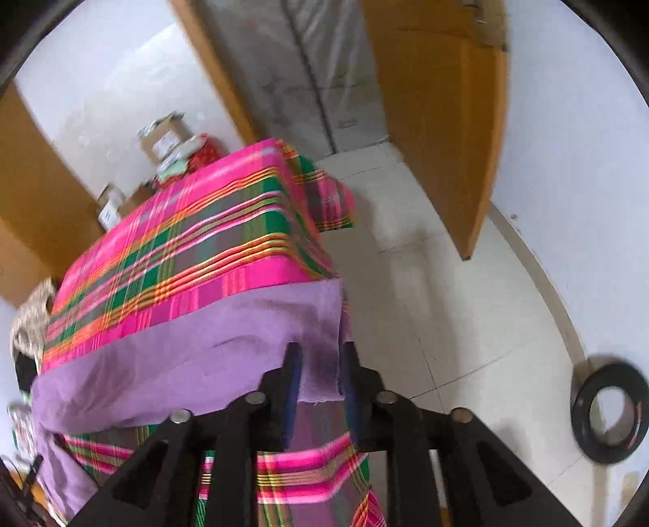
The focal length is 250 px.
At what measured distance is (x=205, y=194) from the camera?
350mm

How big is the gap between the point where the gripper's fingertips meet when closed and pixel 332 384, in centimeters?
4.0

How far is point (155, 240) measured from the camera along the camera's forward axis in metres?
0.335

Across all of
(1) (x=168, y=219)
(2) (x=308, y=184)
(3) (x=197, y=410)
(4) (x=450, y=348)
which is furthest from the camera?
(4) (x=450, y=348)

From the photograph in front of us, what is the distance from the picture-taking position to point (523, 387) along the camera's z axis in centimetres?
60.0

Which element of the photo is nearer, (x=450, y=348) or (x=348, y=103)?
(x=450, y=348)

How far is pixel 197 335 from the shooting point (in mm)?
212

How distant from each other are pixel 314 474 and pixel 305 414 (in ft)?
0.152

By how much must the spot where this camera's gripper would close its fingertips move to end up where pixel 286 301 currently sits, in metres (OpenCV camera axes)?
(-0.029, -0.022, 0.072)

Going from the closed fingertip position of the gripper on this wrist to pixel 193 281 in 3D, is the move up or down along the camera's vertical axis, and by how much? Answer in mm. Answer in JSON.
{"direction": "up", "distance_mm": 40}

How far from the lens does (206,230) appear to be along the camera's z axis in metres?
0.294

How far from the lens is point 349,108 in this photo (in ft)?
4.127

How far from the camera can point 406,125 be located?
3.427ft

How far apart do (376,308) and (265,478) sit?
2.709ft

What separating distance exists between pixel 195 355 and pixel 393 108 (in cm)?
148.4

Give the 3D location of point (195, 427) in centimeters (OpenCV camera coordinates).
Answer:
(-4.1, 4.7, 6.4)

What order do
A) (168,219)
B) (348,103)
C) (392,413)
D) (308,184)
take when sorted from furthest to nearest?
(348,103) > (308,184) > (168,219) > (392,413)

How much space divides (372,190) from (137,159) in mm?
1296

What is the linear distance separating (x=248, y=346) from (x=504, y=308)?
3.137ft

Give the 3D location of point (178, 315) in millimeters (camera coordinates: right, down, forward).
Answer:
(-152, 34, 233)

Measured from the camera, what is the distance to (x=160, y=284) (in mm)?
271

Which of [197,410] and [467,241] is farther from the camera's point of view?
[467,241]

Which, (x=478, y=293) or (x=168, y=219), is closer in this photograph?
(x=168, y=219)

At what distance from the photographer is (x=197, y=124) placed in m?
0.902

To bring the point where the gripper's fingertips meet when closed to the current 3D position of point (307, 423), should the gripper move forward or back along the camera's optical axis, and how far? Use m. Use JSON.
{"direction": "forward", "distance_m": 0.025}

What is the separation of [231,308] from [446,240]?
1019 millimetres

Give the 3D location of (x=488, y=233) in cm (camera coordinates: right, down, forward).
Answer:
(76.4, -23.3, 93.2)
